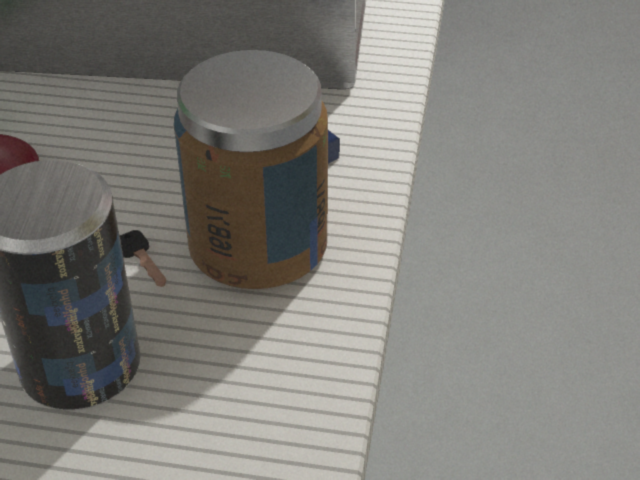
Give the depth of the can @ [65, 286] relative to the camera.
Roughly 50 centimetres

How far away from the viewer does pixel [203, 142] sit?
Roughly 56 centimetres

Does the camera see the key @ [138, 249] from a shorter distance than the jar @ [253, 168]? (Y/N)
N

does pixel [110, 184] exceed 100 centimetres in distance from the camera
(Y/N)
N

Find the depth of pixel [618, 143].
Roughly 193 centimetres

